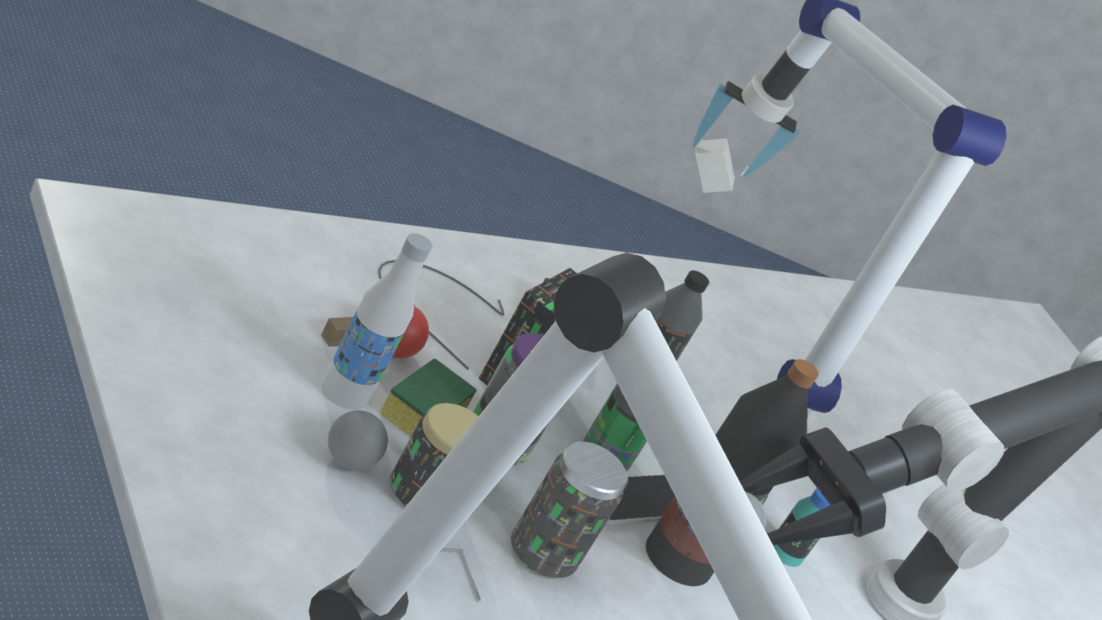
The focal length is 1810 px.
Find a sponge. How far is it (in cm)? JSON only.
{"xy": [425, 394], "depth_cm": 212.5}
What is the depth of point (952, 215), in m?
4.817
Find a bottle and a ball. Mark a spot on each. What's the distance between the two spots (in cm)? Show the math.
Bottle: pixel (376, 330), depth ≈ 204.4 cm
Ball: pixel (357, 440), depth ≈ 198.6 cm
Offset in the image plane ≈ 12.1 cm
Depth offset = 204.4 - 198.6 = 5.8 cm
Straight-line distance = √(offset in the image plane² + depth offset²) = √(12.1² + 5.8²) = 13.4 cm
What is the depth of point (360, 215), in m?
4.168
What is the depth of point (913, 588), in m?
2.233
